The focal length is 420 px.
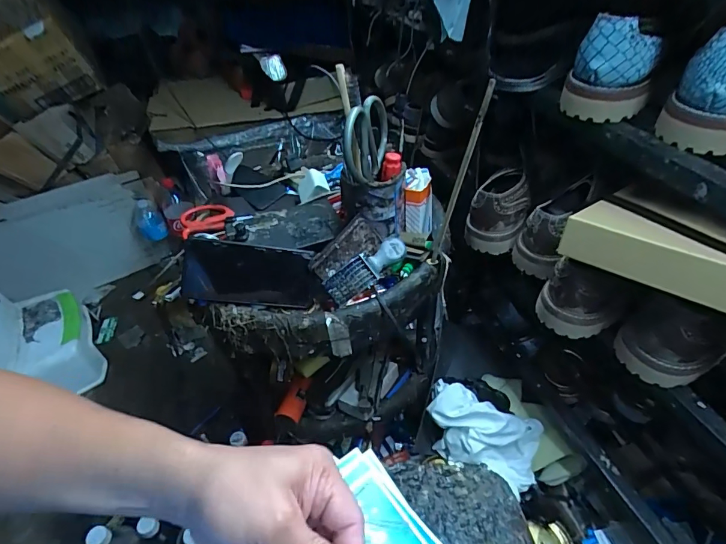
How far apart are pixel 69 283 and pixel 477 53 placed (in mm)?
1326

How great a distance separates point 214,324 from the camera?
54.5cm

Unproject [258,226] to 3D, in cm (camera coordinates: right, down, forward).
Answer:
(-14.8, -6.5, 60.0)

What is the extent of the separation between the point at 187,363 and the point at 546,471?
935 millimetres

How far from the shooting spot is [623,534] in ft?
2.222

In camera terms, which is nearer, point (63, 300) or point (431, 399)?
point (431, 399)

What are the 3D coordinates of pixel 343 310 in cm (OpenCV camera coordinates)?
(-2.5, 4.8, 53.0)

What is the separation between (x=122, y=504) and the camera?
11.17 inches

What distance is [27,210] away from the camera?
1.243 meters

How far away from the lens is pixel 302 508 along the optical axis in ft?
0.859

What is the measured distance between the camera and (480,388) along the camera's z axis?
0.802 metres

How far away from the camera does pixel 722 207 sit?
0.366m

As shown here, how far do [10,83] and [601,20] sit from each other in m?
1.362

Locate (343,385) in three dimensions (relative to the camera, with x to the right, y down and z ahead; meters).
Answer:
(-0.034, 0.196, 0.726)

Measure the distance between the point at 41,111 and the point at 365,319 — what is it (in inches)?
47.49

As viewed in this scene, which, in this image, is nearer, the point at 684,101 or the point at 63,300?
the point at 684,101

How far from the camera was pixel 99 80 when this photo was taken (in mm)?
1221

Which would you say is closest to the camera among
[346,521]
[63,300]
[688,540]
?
[346,521]

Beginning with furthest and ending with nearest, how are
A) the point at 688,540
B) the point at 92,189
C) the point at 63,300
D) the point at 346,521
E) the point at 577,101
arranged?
the point at 92,189 → the point at 63,300 → the point at 688,540 → the point at 577,101 → the point at 346,521

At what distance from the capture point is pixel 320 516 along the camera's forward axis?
0.864 feet

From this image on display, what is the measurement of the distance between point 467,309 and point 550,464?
34.1 cm

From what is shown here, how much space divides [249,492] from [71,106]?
4.607ft

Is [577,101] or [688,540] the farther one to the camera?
[688,540]
